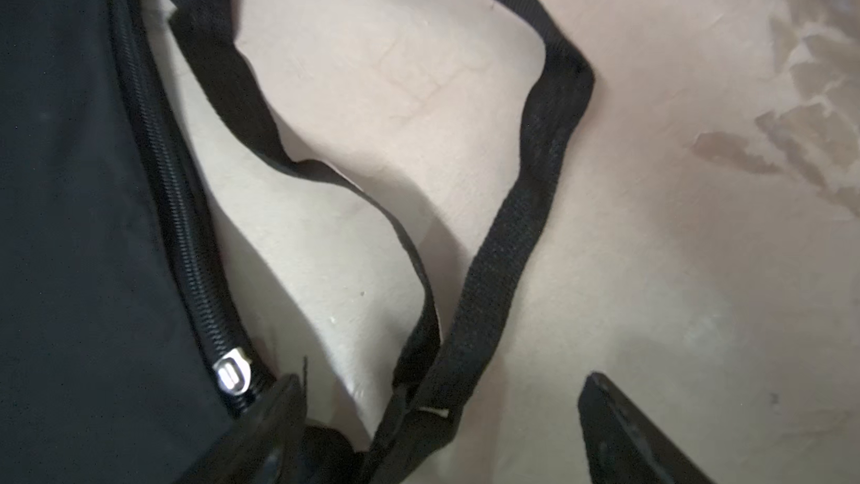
Operator question: is the black bag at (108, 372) to the gripper's left in this view? Yes or no?
yes
Teleop check — nudging the hand 3 centimeters forward, would it still be short of the black bag? Yes or no?
no
